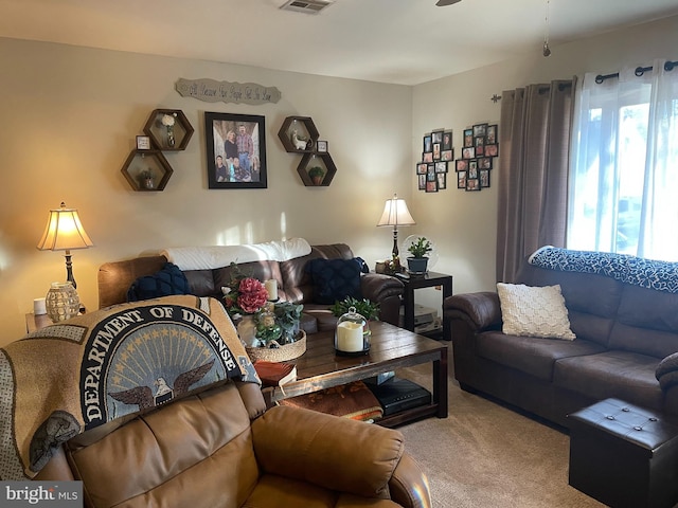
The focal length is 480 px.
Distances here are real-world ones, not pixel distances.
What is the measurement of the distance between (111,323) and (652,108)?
340 centimetres

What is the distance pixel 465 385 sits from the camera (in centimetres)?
332

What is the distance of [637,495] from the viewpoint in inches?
78.5

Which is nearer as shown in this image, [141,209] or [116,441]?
[116,441]

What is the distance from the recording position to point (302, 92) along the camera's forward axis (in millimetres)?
4504

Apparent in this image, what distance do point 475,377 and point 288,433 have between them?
1.93m

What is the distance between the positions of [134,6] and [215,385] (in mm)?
2299

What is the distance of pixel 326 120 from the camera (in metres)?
4.67

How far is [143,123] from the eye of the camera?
3836 millimetres

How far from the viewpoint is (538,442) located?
2652 millimetres

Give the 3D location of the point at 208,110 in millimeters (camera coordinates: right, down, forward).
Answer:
(-1104, -1211, 4074)

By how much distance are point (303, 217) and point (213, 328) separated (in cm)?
294

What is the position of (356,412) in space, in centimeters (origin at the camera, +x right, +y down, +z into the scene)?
(10, 87, 266)

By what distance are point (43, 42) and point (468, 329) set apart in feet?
11.7

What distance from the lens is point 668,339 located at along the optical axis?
2.73m

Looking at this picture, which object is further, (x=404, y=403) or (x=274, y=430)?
(x=404, y=403)

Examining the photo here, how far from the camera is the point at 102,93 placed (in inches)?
144

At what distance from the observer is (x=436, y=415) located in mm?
2949

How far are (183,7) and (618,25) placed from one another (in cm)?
285

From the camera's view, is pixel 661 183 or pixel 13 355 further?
pixel 661 183

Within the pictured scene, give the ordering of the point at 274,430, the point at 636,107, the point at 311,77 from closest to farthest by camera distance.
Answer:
the point at 274,430 < the point at 636,107 < the point at 311,77

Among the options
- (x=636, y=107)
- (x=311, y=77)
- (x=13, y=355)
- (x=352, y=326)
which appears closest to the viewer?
(x=13, y=355)

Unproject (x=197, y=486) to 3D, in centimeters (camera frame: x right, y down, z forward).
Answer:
(-44, 73, 151)
